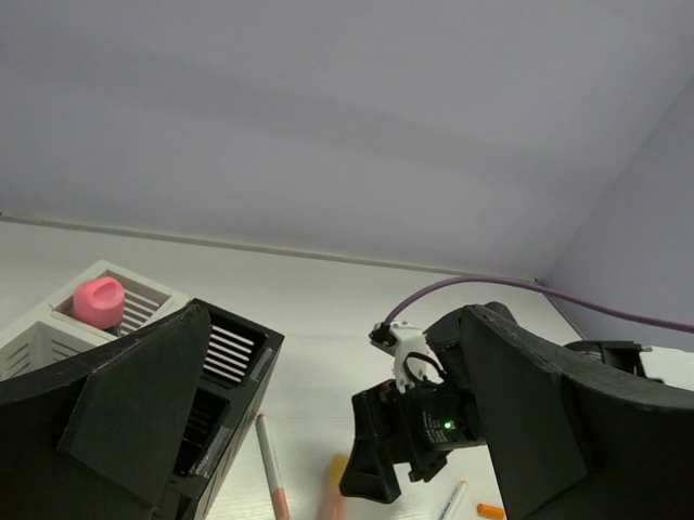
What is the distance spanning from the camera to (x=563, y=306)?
1.03m

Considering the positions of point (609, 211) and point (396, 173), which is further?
point (609, 211)

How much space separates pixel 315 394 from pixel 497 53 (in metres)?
0.62

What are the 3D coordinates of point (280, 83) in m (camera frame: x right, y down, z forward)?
(-0.108, -0.283, 0.655)

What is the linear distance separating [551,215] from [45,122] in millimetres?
977

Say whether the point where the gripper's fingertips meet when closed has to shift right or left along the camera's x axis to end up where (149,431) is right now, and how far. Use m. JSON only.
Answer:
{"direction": "left", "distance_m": 0.045}

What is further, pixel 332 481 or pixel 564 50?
pixel 564 50

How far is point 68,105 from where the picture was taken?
602mm

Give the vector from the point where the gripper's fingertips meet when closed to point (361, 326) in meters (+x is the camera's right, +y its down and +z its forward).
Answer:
(0.025, 0.085, 0.559)

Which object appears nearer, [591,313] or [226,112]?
[226,112]

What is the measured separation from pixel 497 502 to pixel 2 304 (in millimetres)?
657

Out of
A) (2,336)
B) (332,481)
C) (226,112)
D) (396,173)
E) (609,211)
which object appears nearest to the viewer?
(2,336)

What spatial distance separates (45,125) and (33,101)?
0.110 ft

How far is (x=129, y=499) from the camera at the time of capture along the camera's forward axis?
0.10 m

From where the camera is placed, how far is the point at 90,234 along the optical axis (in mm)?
668

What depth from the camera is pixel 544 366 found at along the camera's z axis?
88mm

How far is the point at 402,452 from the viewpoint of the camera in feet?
1.28

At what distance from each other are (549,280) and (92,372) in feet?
3.77

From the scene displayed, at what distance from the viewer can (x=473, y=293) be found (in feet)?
3.01

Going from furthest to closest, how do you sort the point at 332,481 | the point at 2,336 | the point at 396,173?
the point at 396,173
the point at 332,481
the point at 2,336

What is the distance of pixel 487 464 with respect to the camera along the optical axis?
56.5 cm

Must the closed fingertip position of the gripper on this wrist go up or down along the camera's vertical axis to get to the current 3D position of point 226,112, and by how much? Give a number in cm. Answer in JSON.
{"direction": "up", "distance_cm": 25.8}

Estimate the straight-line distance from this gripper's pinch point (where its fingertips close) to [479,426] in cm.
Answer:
26.6

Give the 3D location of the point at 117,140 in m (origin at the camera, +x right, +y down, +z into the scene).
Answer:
(-0.357, -0.194, 0.647)

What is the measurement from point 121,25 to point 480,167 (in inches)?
25.30

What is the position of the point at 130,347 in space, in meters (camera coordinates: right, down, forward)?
(-0.053, 0.020, 0.102)

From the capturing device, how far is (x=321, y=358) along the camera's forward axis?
2.041 ft
